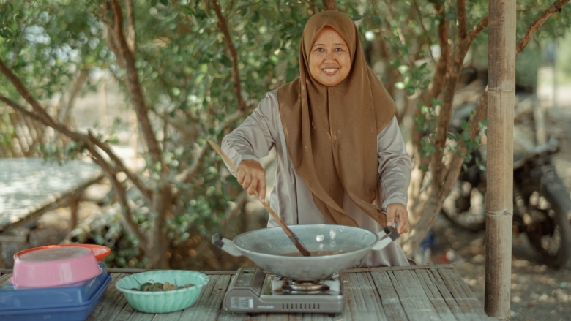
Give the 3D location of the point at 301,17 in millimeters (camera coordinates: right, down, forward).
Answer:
(77, -703, 2850)

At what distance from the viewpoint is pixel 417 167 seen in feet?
10.2

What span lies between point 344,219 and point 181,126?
3.04 m

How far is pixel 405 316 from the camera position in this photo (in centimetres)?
153

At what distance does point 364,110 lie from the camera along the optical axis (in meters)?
2.13

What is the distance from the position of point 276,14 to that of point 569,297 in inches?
107

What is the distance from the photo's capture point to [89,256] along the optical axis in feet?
5.15

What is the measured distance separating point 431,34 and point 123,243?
8.34ft

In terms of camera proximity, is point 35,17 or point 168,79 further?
point 168,79

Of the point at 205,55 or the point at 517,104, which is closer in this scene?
the point at 205,55

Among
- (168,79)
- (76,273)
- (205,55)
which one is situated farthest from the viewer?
(168,79)

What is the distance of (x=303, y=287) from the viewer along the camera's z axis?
1.54 m

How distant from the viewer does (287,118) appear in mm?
2125

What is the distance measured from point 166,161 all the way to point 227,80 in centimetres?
72

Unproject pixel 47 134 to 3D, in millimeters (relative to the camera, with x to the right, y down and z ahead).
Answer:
(-2470, -273, 6027)

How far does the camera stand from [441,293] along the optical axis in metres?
1.68

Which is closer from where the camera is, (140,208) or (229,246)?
(229,246)

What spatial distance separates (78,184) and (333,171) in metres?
2.75

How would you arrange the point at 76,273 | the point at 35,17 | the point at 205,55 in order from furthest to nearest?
the point at 35,17 > the point at 205,55 > the point at 76,273

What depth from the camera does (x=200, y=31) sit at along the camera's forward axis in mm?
2926

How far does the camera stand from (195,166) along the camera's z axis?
365 cm

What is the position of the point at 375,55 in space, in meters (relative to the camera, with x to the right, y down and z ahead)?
(0.69, -0.80, 4.42)

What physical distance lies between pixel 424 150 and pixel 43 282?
1990 mm
